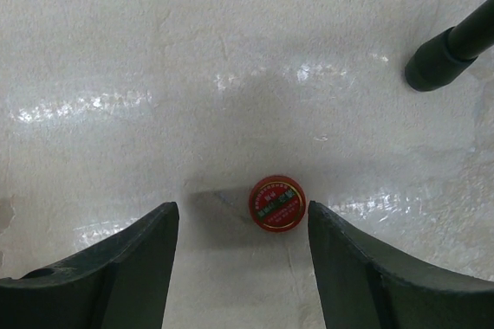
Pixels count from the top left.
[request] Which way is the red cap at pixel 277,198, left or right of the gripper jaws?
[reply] right
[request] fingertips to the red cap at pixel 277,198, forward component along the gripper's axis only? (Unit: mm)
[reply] roughly 7mm
